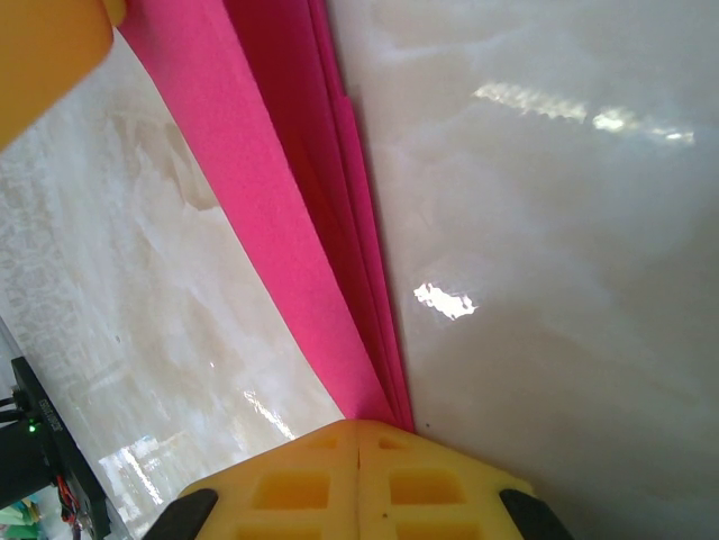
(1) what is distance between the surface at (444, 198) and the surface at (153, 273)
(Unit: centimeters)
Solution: 11.6 cm
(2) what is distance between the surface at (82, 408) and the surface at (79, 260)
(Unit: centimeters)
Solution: 13.8 cm
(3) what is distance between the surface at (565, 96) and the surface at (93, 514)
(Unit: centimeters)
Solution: 40.1 cm
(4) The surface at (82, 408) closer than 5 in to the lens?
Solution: no
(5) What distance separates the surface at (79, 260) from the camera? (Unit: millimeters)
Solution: 202 mm
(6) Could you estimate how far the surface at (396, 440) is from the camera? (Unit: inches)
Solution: 3.1 in
